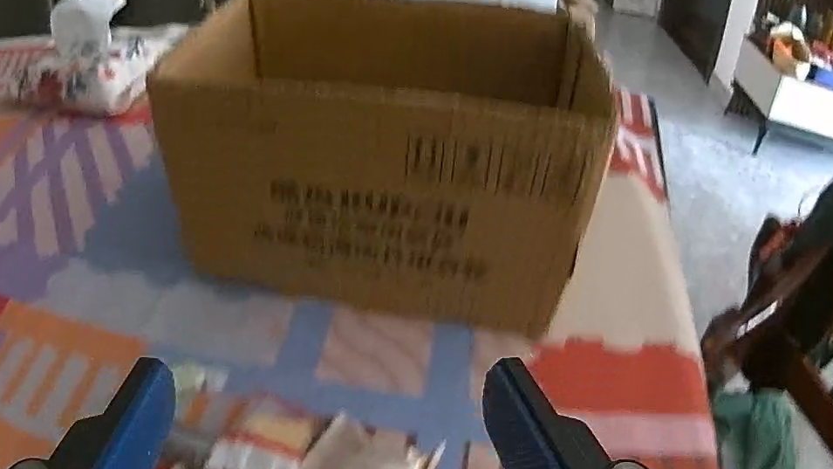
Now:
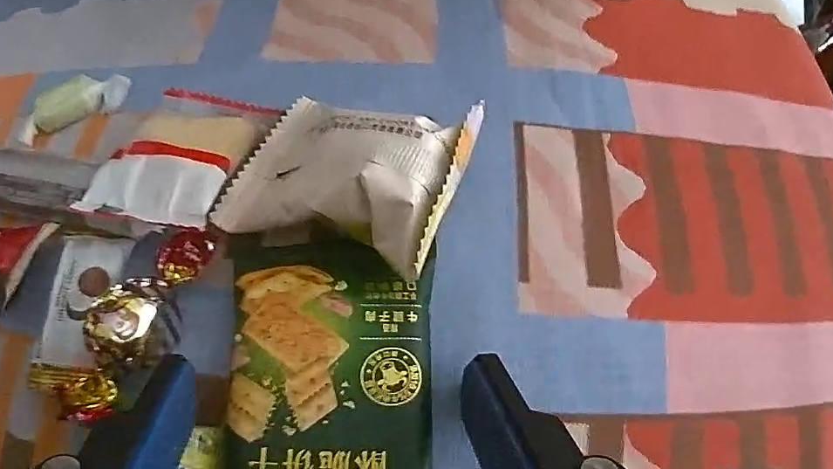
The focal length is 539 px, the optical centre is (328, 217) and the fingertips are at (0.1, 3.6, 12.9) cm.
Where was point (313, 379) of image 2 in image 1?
out of view
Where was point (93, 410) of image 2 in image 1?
out of view
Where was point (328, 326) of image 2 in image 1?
out of view
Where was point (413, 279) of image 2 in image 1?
out of view
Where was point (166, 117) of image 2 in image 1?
[259, 417]
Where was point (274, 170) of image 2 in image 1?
[323, 464]
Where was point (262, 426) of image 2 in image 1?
out of view
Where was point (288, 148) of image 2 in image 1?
[332, 452]
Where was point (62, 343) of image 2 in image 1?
out of view
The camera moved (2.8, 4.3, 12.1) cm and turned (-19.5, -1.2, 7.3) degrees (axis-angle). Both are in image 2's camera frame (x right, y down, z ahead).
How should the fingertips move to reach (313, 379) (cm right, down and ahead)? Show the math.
In image 1: out of view, so can't triangulate
Depth ≈ 11.8 cm
Right of the camera ≈ -0.3 cm
Down from the camera ≈ 3.7 cm
Offset = (right, down, depth) - fingertips = (-0.3, 3.7, 11.8) - (0.1, 3.6, 12.9) = (-0.4, 0.1, -1.1) cm
Between the fingers? yes
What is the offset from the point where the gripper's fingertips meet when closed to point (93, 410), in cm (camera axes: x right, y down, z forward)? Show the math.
In image 1: out of view, so can't triangulate
Depth ≈ 11.5 cm
Right of the camera ≈ -5.7 cm
Down from the camera ≈ 4.6 cm
Offset = (right, down, depth) - fingertips = (-5.7, 4.6, 11.5) - (0.1, 3.6, 12.9) = (-5.8, 1.0, -1.4) cm
Between the fingers? no
